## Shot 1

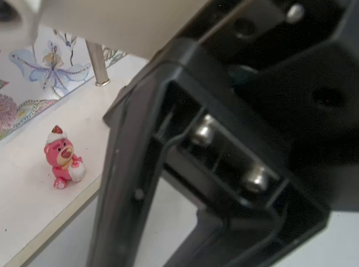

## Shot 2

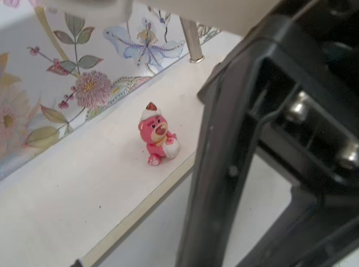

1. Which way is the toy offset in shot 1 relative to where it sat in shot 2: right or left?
left
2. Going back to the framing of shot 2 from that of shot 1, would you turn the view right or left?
left
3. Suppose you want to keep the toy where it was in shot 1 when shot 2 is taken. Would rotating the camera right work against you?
no
